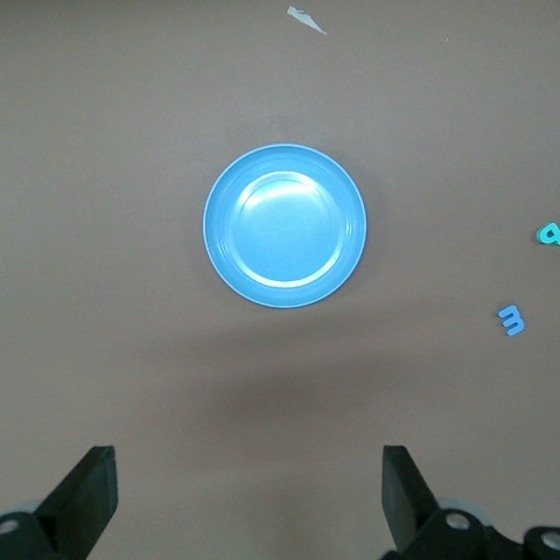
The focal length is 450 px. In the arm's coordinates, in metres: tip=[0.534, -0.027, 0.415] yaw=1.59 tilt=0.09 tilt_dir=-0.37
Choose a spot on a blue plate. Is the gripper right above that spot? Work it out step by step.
Blue plate: pixel (284, 218)
Going straight down, the gripper lands at: (281, 279)
Gap right in the picture ≈ 0.004 m
Gap up in the picture ≈ 0.076 m
Picture right, in the arm's axes = (cos(yaw), sin(yaw)) = (cos(1.59), sin(1.59)) = (-0.019, 1.000)
Picture up, in the arm's axes = (-sin(yaw), cos(yaw)) = (-1.000, -0.019)
Move = gap right × picture right + gap up × picture up = 0.004 × (-0.019, 1.000) + 0.076 × (-1.000, -0.019) = (-0.076, 0.003) m
New position = tip + move = (0.534, -0.027) + (-0.076, 0.003) = (0.458, -0.024) m
Distance to move = √((-0.076)² + 0.003²) = 0.076 m
Lined up (within 0.02 m)? 0.076 ≥ 0.02, so no
